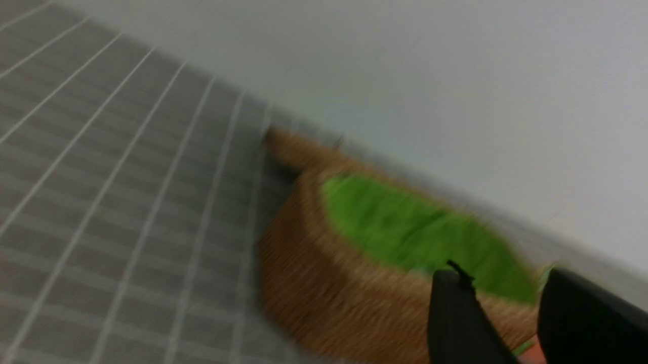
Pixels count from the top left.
**Question:** Tell me how far into the scene the surface at <36, 321> sits, measured from the camera. Report lengths in cm. Just the number.
**Answer:** 31.1

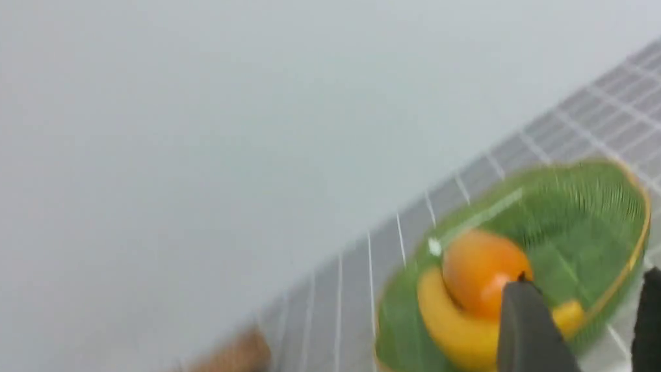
**Question:** Tell me how far into the scene the surface at <215, 14> sits, measured from the camera. Report lengths in cm. Just the number.
**Answer:** 68.7

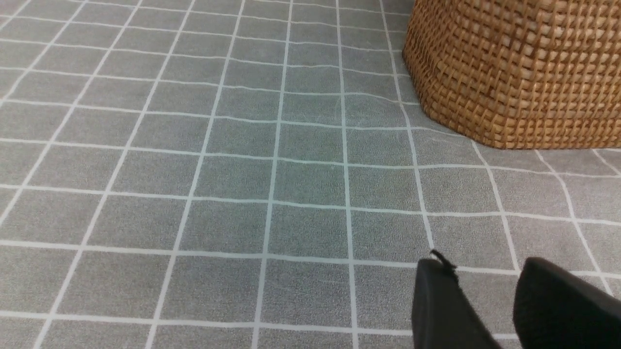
**Question:** Tell me how far into the scene the surface at <206, 142> sits, measured from the camera. Report lengths in cm. Just the number.
**Answer:** 29.1

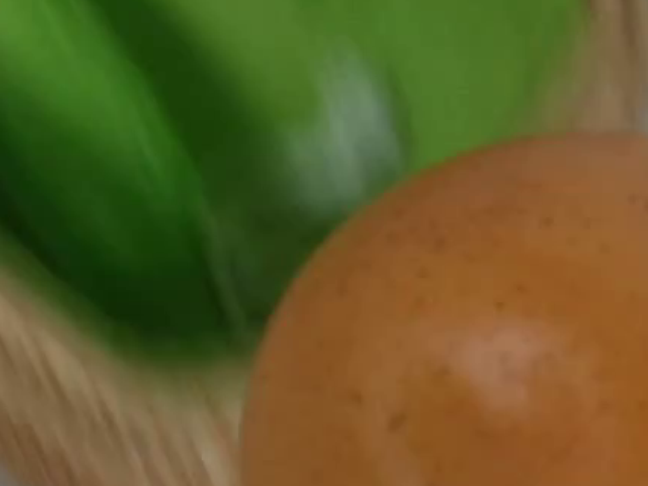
**Question:** Tell me how far into the scene the surface at <144, 272> sits, measured from the camera. Report lengths in cm. Just the number.
**Answer:** 38.0

